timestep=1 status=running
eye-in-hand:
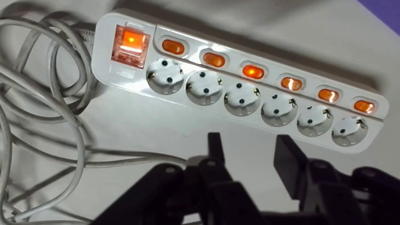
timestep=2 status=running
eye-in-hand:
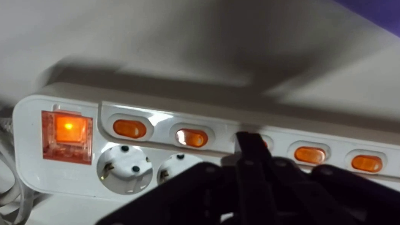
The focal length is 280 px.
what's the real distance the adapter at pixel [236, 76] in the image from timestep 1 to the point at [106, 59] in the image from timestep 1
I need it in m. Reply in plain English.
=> The distance is about 0.131 metres.
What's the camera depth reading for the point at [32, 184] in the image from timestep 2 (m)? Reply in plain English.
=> Looks like 0.195 metres.
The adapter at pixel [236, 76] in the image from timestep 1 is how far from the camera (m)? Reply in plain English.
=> I'd say 0.286 metres.
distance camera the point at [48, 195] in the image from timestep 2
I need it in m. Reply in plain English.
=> Roughly 0.242 metres.
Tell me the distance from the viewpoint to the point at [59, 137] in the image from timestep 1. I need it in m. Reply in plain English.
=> About 0.361 metres from the camera.
